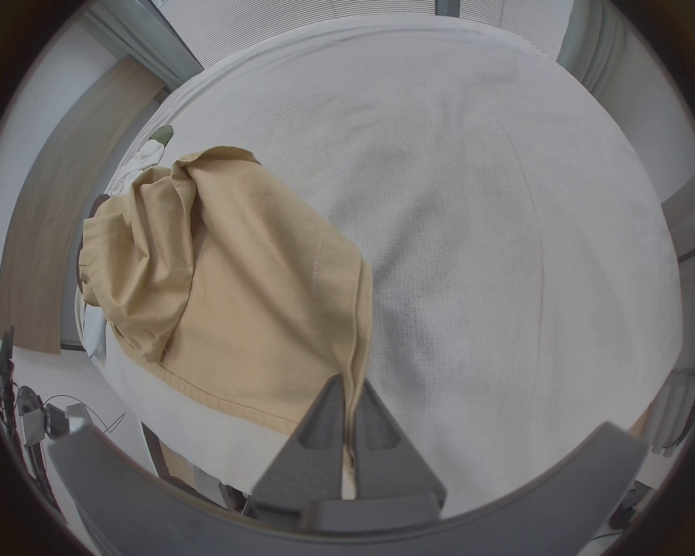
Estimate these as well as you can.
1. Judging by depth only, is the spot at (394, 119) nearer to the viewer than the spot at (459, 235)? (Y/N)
N.
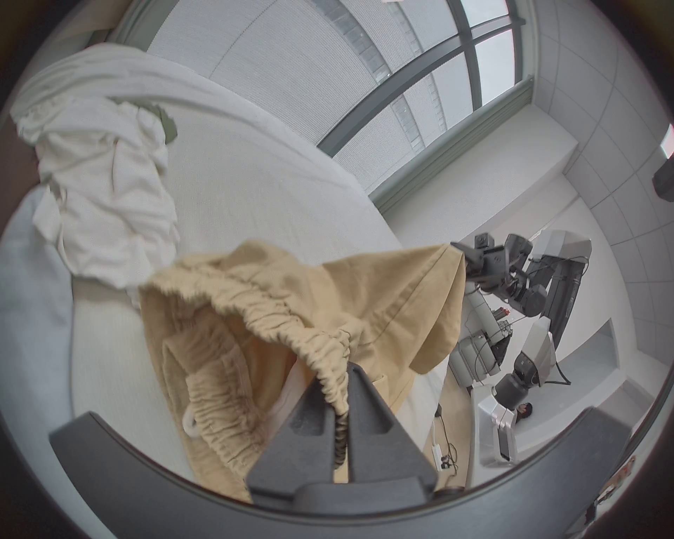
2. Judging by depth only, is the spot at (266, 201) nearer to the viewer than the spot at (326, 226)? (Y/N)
Y.
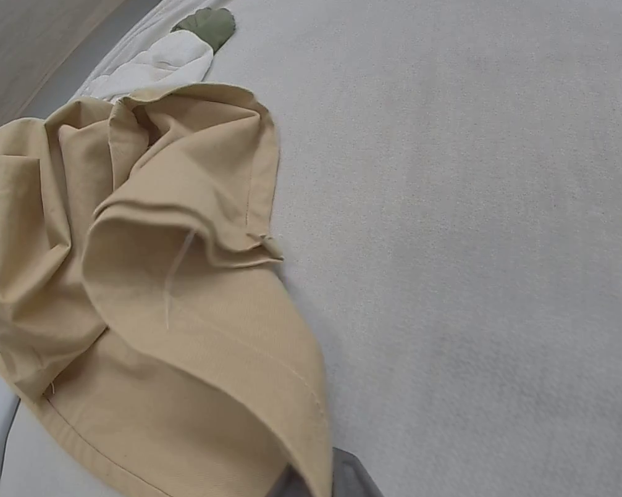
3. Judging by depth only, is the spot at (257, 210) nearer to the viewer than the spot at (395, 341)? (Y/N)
N.
